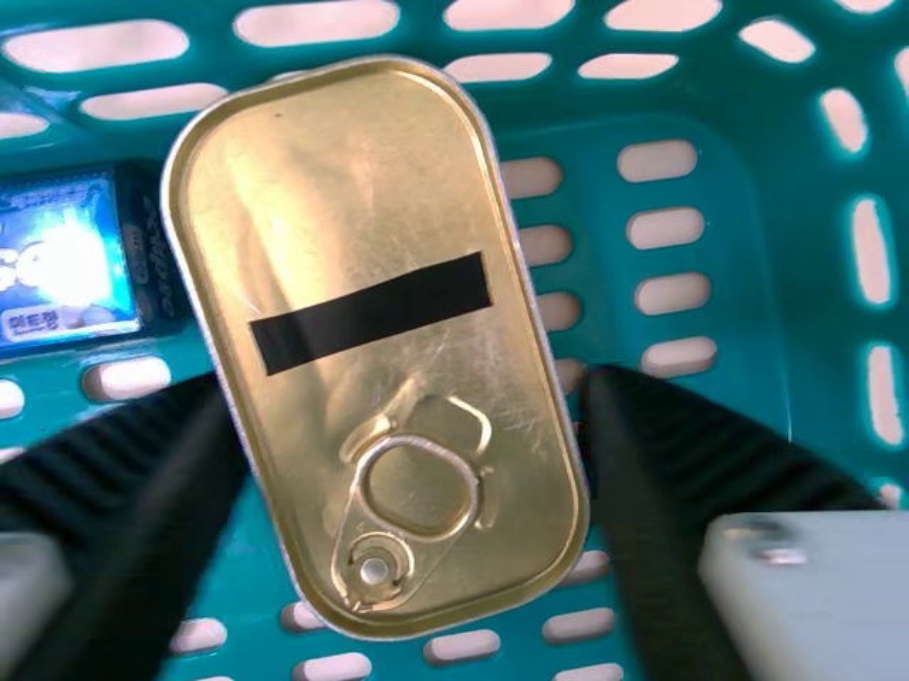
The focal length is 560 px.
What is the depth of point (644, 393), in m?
0.111
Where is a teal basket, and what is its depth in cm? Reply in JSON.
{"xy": [717, 149], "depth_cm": 14.8}
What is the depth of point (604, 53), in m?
0.113
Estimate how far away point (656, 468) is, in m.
0.087
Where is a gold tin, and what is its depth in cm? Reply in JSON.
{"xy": [343, 233], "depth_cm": 9.6}
